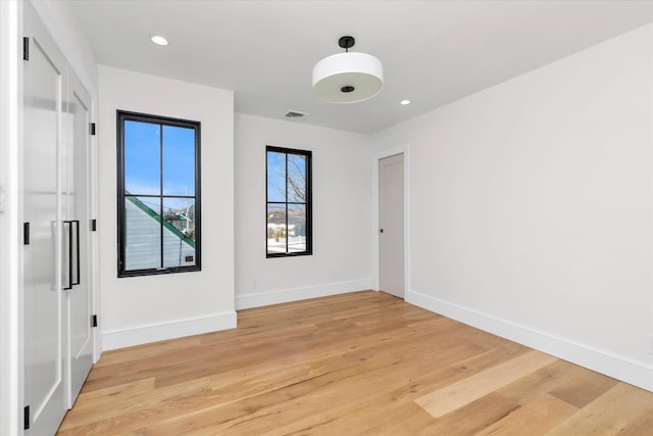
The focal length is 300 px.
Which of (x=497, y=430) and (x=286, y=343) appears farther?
(x=286, y=343)

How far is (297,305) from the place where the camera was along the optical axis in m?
4.33

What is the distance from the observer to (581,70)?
8.65ft

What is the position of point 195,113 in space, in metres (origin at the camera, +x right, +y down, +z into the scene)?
(-1.45, -1.15, 3.28)

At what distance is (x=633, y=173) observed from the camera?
7.67ft

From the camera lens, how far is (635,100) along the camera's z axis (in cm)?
233

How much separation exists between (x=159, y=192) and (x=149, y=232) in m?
0.43

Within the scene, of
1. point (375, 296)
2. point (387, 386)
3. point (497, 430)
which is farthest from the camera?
point (375, 296)

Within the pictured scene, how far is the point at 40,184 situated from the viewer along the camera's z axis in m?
1.56

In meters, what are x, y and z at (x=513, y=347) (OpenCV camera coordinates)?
(1.86, 1.29, 2.95)

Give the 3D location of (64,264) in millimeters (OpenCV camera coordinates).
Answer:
(-1621, 291, 1837)

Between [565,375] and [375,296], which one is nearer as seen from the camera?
[565,375]

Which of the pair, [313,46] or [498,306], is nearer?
[313,46]

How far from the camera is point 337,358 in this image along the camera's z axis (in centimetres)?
272

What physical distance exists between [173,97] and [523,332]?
14.5 feet

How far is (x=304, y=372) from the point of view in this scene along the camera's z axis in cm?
248

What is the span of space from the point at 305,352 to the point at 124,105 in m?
3.02

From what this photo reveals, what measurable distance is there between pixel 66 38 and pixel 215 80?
1365mm

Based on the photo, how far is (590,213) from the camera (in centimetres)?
258

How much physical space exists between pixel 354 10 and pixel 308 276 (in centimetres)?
359

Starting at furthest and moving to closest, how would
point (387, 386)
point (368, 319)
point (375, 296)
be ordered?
point (375, 296) > point (368, 319) > point (387, 386)

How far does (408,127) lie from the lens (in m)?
4.49

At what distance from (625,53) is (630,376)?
100 inches
